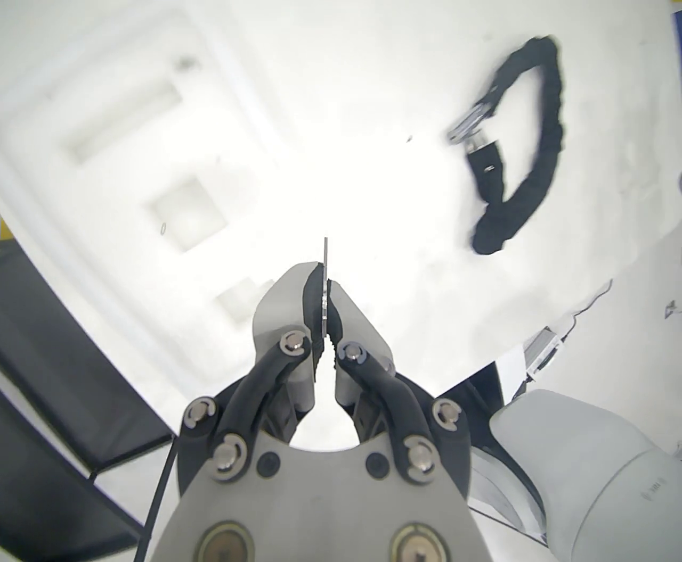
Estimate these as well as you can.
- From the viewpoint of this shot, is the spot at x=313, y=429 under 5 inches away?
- No.
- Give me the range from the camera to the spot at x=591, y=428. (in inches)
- 13.7 inches or so.
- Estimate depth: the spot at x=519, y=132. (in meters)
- It's about 0.300 meters away.
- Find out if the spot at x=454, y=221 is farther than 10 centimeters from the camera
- Yes.
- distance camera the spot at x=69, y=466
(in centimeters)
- It's about 48.2 centimeters away.
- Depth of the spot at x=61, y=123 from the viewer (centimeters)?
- It's about 18.7 centimeters away.
